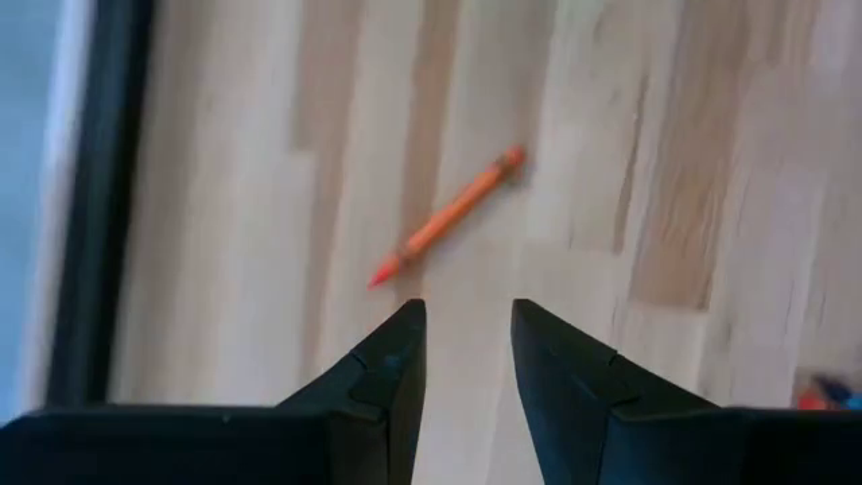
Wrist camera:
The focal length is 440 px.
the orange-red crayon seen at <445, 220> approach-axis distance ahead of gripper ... 0.097 meters.
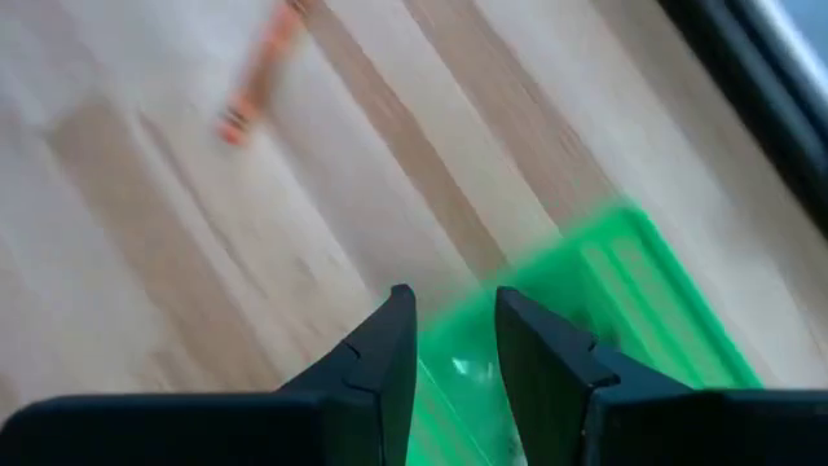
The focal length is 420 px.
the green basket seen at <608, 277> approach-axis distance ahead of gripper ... 0.068 meters.
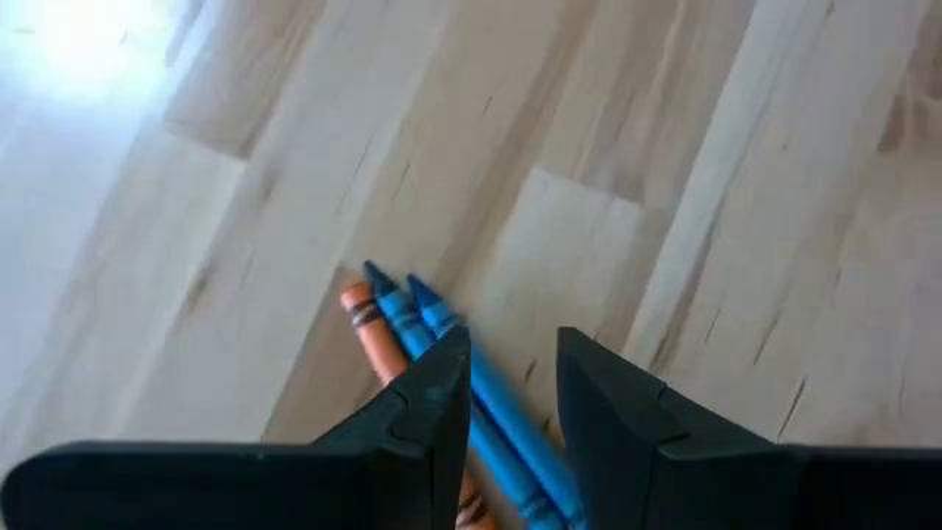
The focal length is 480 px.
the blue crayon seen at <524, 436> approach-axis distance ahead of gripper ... 0.009 meters.
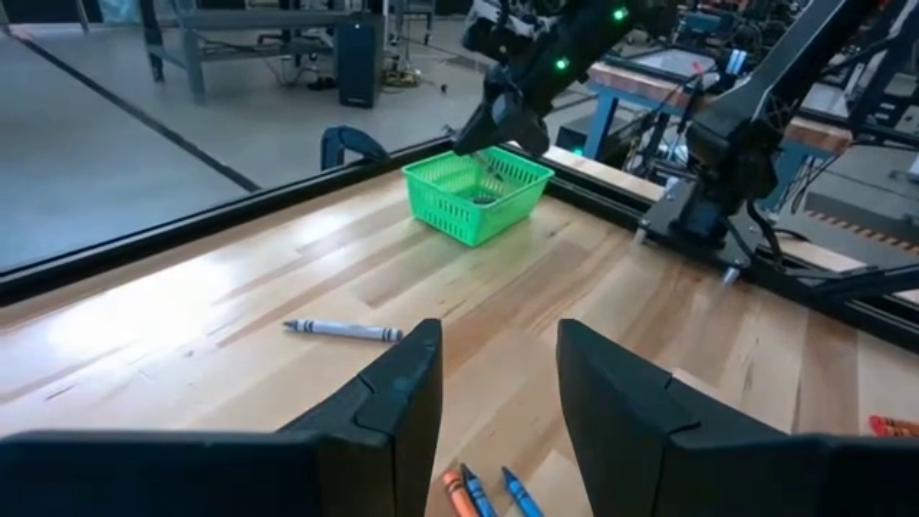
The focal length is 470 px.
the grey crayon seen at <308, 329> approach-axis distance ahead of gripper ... 0.224 meters.
